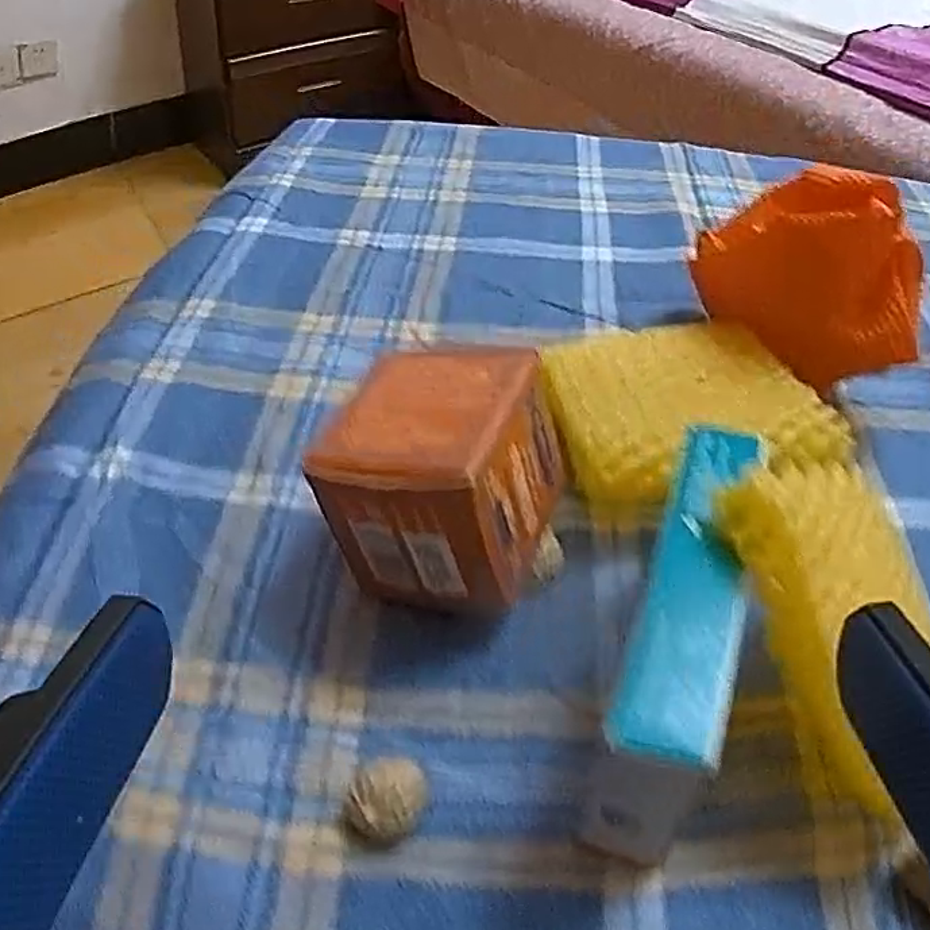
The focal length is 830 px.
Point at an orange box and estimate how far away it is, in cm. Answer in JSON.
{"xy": [439, 474], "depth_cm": 17.4}
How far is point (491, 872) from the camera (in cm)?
15.0
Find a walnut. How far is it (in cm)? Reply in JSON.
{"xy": [382, 805], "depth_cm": 15.2}
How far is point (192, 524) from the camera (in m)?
0.221
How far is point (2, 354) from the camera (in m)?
1.191
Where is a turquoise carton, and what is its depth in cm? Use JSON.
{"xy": [674, 647], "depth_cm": 14.2}
